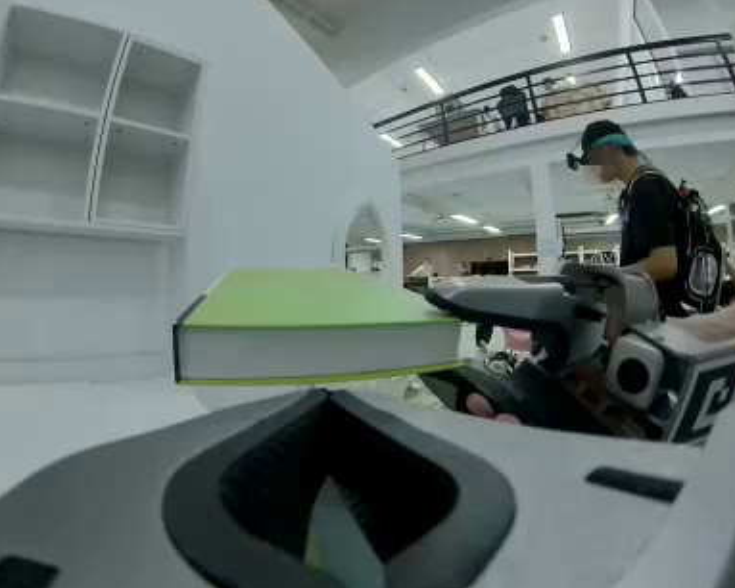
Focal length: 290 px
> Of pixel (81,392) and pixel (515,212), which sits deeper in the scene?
pixel (515,212)
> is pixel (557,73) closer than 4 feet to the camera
no
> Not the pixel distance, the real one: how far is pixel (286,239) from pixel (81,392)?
approximately 3.4 feet
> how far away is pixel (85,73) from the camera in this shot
approximately 1.8 feet
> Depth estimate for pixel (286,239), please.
approximately 4.4 feet
